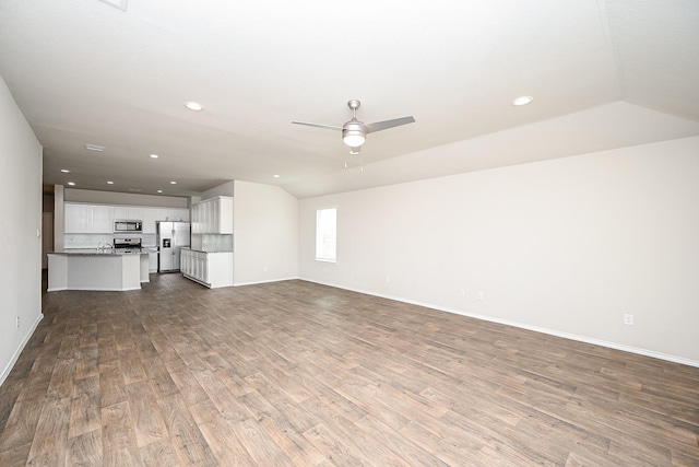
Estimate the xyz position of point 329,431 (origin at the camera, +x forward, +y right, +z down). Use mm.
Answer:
(2051, -142, 1387)

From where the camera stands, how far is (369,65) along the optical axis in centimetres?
226

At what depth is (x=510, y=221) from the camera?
14.9 feet

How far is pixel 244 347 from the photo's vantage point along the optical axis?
3564 millimetres

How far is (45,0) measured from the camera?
1.66 metres

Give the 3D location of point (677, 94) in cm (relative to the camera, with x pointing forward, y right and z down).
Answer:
(250, 280, -118)

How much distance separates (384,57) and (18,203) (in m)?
4.16

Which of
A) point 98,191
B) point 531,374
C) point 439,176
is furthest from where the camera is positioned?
point 98,191

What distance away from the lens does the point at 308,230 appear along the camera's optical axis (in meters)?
8.49

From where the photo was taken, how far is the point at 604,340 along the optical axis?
3.71m

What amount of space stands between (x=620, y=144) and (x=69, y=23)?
17.5ft

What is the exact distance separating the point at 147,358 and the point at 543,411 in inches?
151

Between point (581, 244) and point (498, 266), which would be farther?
point (498, 266)

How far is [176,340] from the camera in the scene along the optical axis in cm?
375

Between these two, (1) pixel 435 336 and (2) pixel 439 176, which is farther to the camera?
(2) pixel 439 176

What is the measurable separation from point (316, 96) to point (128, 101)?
6.29 ft

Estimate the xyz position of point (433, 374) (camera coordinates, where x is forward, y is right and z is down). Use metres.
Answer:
(2.90, 0.83, 1.40)

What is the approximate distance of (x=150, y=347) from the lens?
351 cm

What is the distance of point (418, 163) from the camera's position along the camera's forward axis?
16.7 ft

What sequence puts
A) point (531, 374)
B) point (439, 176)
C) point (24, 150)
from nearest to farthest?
point (531, 374), point (24, 150), point (439, 176)

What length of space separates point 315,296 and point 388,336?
8.91 feet

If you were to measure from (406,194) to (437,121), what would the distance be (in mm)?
2645

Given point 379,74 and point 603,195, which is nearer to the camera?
point 379,74
